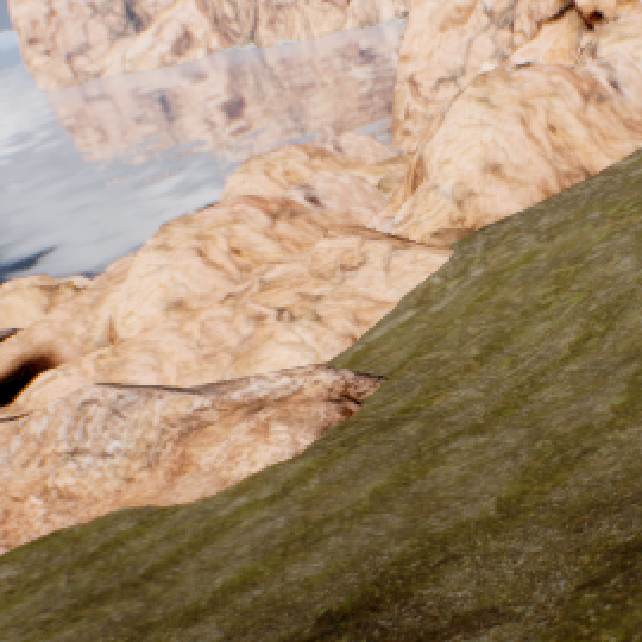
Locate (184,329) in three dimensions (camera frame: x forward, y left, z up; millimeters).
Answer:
(28313, 4506, -410)

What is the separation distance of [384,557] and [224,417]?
10.5 meters

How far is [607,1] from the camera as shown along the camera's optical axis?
223ft

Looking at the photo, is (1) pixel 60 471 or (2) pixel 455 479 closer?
(2) pixel 455 479

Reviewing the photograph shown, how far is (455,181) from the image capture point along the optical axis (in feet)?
111

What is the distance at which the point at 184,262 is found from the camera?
34.7 m

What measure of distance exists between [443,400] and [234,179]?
154ft

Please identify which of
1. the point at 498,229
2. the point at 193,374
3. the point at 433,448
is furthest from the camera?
the point at 498,229

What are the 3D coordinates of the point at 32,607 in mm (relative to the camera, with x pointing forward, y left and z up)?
(14743, 5080, -5264)

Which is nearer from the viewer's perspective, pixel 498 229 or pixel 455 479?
pixel 455 479

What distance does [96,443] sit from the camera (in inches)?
814

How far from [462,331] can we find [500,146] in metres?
15.6

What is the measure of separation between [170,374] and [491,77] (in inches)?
849

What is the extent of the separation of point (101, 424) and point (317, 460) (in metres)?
7.09

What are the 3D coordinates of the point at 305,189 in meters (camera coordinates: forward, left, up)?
(42.56, 0.45, 6.92)

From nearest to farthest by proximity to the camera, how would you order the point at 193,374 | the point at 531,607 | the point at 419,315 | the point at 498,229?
the point at 531,607
the point at 419,315
the point at 193,374
the point at 498,229

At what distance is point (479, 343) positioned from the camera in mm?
19627

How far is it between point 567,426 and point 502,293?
1065cm

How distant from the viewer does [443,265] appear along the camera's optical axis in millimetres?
28788

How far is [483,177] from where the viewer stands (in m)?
33.5

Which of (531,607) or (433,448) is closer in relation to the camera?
(531,607)

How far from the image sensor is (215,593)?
37.0 feet

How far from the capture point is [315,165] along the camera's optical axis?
201ft
